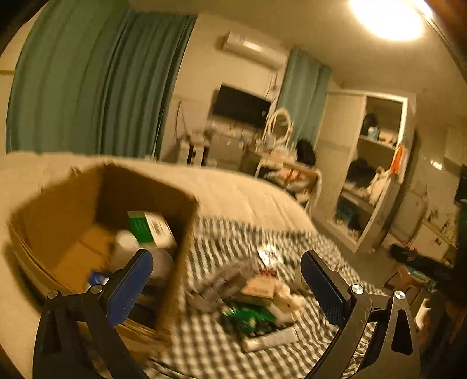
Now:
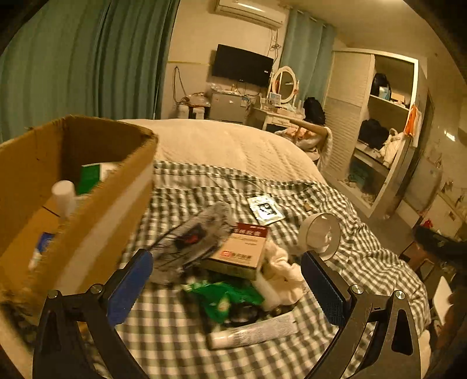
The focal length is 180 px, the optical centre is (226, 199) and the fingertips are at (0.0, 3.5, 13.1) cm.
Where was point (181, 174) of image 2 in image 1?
[204, 225]
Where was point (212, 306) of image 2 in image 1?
[244, 323]
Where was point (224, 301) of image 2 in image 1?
[251, 319]
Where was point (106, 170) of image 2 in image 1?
[152, 223]
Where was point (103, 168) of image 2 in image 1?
[148, 221]
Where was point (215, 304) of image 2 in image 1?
[246, 322]
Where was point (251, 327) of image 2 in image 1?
[269, 336]
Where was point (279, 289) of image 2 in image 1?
[285, 312]
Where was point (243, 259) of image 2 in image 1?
[262, 293]
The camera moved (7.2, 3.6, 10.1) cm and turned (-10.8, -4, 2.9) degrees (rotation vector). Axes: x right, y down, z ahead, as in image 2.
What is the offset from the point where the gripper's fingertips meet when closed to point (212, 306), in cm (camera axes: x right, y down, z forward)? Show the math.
Same point in image 1: (244, 323)
Lens distortion: too large to triangulate
Depth ≈ 16.9 cm
Right of the camera ≈ -1.5 cm
Down from the camera ≈ 11.6 cm
From the fingertips = (right, down, depth) - fingertips = (-1.5, 11.6, 16.9) - (0.0, 3.5, 13.1) = (-1.5, 8.1, 3.8) cm
Between the fingers? no
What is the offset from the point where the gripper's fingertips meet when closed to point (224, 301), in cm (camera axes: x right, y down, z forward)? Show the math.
Same point in image 1: (251, 319)
Lens distortion: too large to triangulate
Depth ≈ 17.2 cm
Right of the camera ≈ -0.3 cm
Down from the camera ≈ 11.0 cm
From the fingertips = (right, down, depth) - fingertips = (-0.3, 11.0, 17.2) - (0.0, 3.5, 13.1) = (-0.3, 7.5, 4.1) cm
Between the fingers? no
